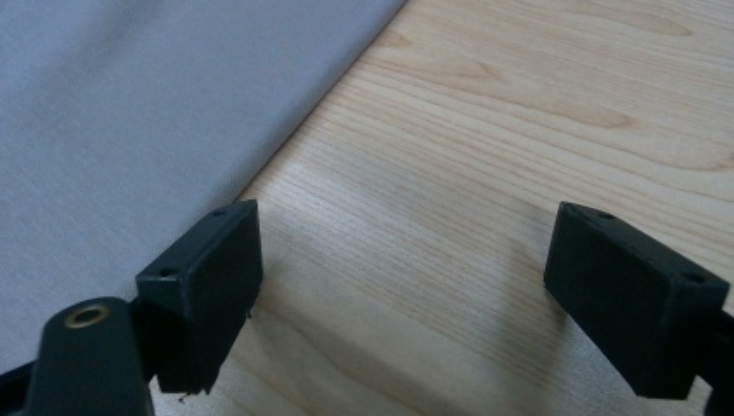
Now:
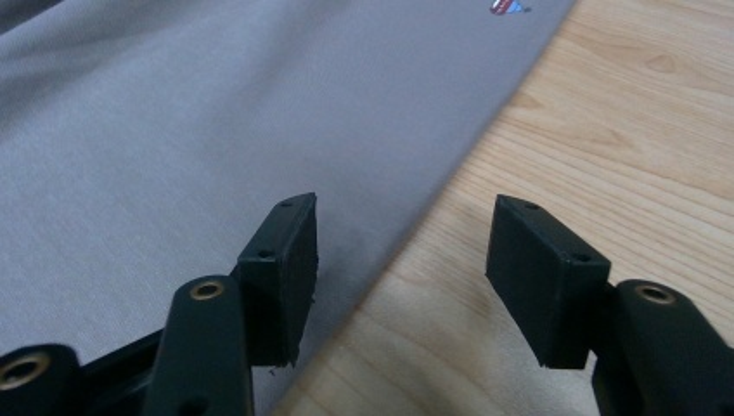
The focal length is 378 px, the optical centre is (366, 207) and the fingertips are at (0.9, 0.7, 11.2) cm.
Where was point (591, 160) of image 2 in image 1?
[454, 95]
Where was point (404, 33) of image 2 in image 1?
out of view
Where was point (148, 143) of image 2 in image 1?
out of view
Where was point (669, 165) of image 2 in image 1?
[535, 94]
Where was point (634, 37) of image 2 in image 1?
out of view
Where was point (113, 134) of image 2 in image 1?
out of view
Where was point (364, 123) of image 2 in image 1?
[215, 77]
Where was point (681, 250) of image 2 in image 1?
[535, 180]
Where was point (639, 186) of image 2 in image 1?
[501, 117]
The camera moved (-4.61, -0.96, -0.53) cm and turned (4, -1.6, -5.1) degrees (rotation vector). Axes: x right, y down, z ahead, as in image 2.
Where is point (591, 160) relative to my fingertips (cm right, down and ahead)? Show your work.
Same point in image 1: (454, 95)
Lens distortion: small
Without the rotation = (454, 95) rotated by (-4, 1.6, 5.1) degrees = (472, 131)
Parallax in x = 472 - 591 = -119 px
Pixels from centre = 472 - 366 = 106 px
Depth = (focal length × move right - pixels from centre × move ahead) / parallax = (378 × (-4.61) - 106 × (-0.53)) / (-119) = (-1742.58 - (-56.18)) / (-119) = -1686.4 / (-119) = 14.2 cm
Right of the camera = (x - centre x) × depth / focal length = (591 - 366) × 14.2 / 378 = 8.5 cm
Down from the camera = (y - centre y) × depth / focal length = (160 - 207) × 14.2 / 378 = -1.8 cm
From the fingertips = (right, down, depth) - fingertips = (8.5, -1.8, 14.2) - (0.9, 0.7, 11.2) = (7.6, -2.5, 3.0) cm
Between the fingers? no
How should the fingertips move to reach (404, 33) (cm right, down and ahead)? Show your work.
Same point in image 1: out of view, so can't triangulate
Estimated depth ≈ 17.6 cm
Right of the camera = (x - centre x) × depth / focal length = (404 - 366) × 17.6 / 378 = 1.8 cm
Down from the camera = (y - centre y) × depth / focal length = (33 - 207) × 17.6 / 378 = -8.1 cm
From the fingertips = (right, down, depth) - fingertips = (1.8, -8.1, 17.6) - (0.9, 0.7, 11.2) = (0.9, -8.8, 6.4) cm
Between the fingers? no
